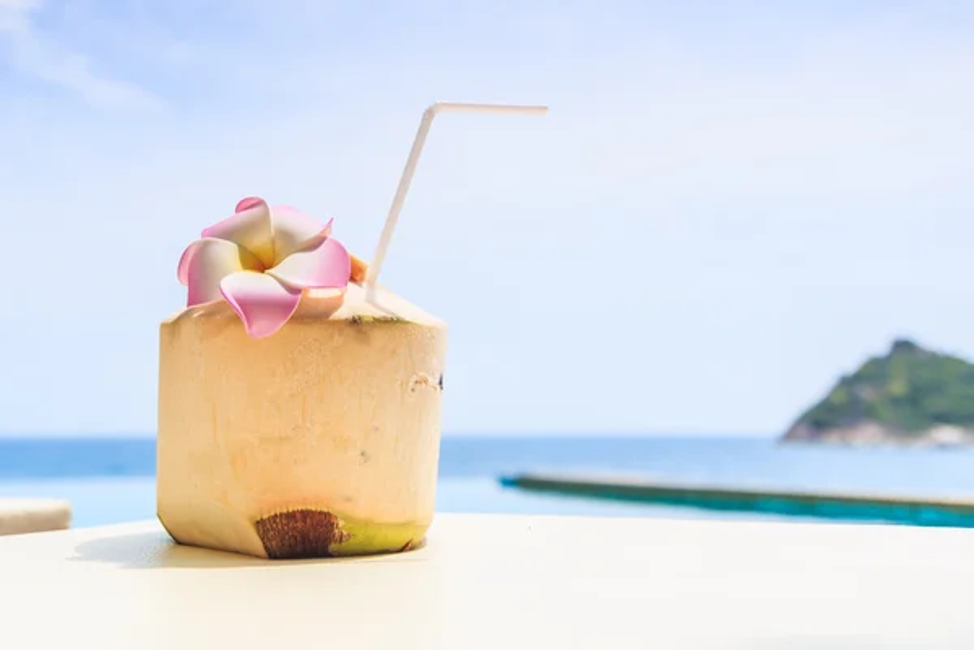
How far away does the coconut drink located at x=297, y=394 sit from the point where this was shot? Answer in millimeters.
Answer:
Close to 686 mm.
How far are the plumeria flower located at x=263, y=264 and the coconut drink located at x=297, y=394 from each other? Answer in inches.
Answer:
About 2.7 in, straight-line.
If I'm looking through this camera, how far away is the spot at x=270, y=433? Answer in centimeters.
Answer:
Roughly 68.6 cm.
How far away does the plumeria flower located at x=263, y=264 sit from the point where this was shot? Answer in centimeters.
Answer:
Approximately 71.5 cm.
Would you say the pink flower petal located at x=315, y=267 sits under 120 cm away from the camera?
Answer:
Yes.
